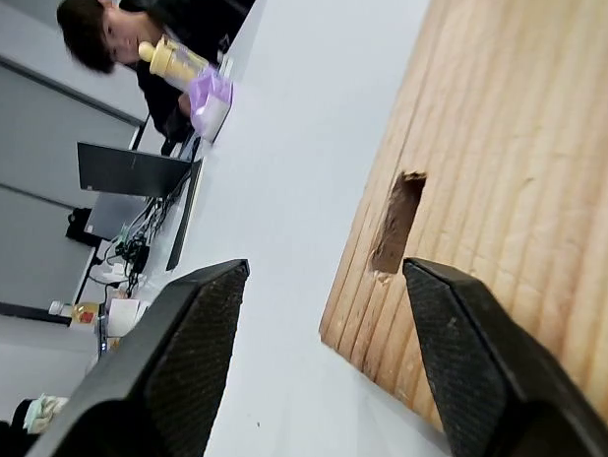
Input: Could you estimate how far pixel [204, 97] is from the camera? I need it in millimeters. Digits only.
Output: 572
Input: What's the depth of pixel [520, 165] in this frame? I need it in millimeters. Digits only.
Output: 90
Input: Give the 3D distance separating pixel [204, 97] and pixel [527, 83]. I need it in millimeters. Digits only.
Output: 572
Input: From this vantage point, how far off is pixel [527, 83]? I need it in millimeters. Digits only.
Output: 97
Input: What's the depth of pixel [488, 35] in this frame? I need it in millimeters. Digits only.
Output: 118
Input: the depth at pixel [352, 436]? I need it in millimeters. Digits only.
Output: 114
